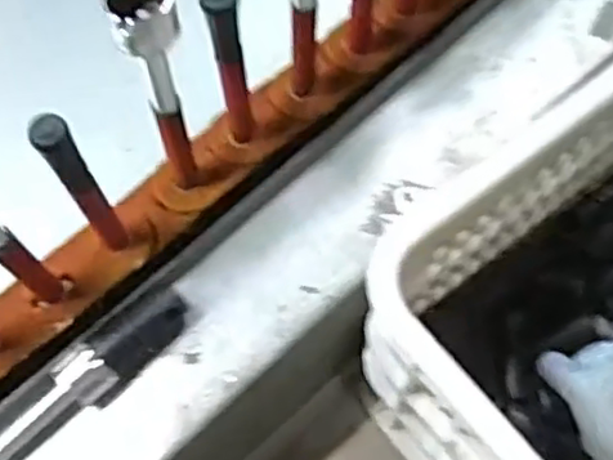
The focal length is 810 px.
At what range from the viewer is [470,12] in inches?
24.25

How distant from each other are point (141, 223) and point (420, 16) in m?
0.251

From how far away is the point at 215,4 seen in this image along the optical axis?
42.8 centimetres

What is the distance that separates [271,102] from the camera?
1.858 feet

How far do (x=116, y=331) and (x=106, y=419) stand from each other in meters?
0.059

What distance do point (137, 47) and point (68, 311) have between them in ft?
0.666

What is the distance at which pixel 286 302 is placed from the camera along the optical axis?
53.2cm

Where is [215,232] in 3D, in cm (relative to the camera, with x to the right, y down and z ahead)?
(-6.1, 0.2, 54.3)

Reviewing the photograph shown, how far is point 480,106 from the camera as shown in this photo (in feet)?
1.934

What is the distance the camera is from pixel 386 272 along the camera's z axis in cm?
41.9

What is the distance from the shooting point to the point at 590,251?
649mm

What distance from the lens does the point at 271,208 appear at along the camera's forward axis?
1.843 feet

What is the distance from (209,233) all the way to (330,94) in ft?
0.428

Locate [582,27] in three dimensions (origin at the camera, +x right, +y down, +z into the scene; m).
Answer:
(0.207, -0.152, 0.619)

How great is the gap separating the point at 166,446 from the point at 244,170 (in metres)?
0.187

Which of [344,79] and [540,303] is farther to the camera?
[540,303]

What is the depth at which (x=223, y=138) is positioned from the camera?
0.551 m

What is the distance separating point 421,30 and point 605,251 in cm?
23.3

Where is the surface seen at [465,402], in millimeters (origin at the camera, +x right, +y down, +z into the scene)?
(78, 85, 399)
